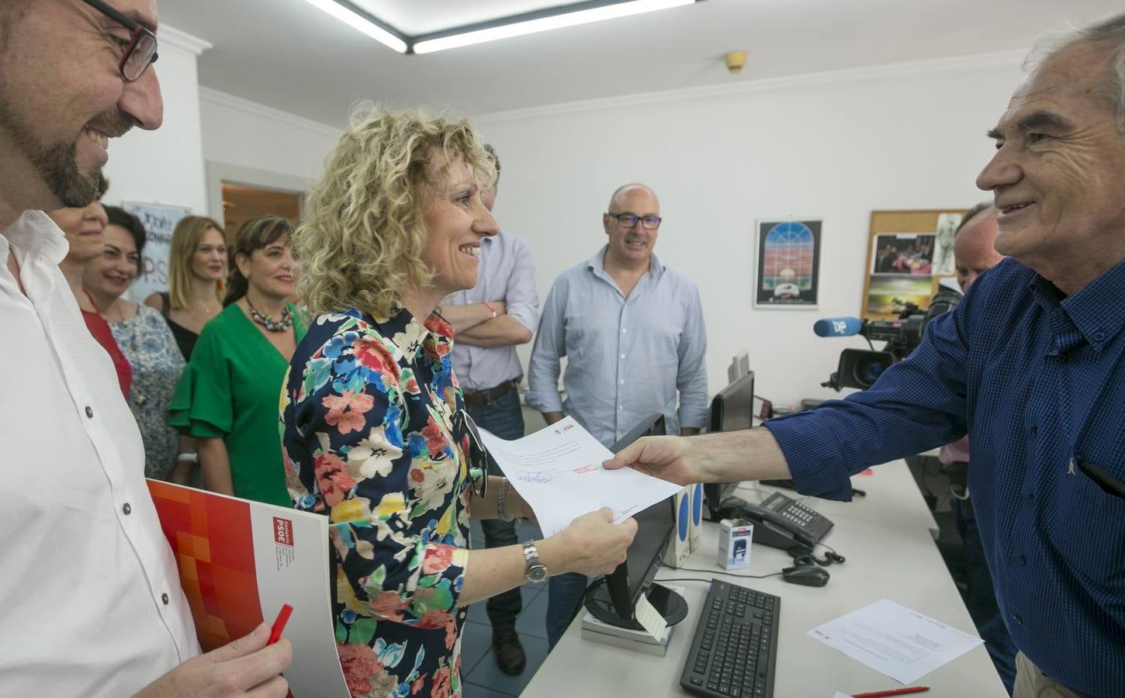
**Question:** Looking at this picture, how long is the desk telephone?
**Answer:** ~0.7 ft.

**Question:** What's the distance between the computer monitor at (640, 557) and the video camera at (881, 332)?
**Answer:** ~3.0 ft.

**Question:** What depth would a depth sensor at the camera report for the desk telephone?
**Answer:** ~4.5 ft.

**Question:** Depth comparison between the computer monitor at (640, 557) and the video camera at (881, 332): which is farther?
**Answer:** The video camera.

